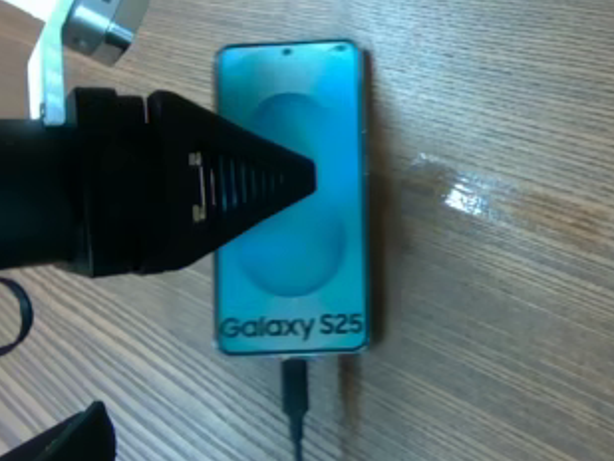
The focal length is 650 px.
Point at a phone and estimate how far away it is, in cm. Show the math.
Position in the image: (293, 283)
Edges: (292, 44), (292, 352)
Apparent size = 352 - 44 = 308 px
Actual size: about 13.9 cm
Depth = focal length * actual size / apparent size = 650 * 13.9 / 308 = 29.3 cm
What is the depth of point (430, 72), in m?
0.291
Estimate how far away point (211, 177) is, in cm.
25.2
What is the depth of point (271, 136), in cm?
29.2
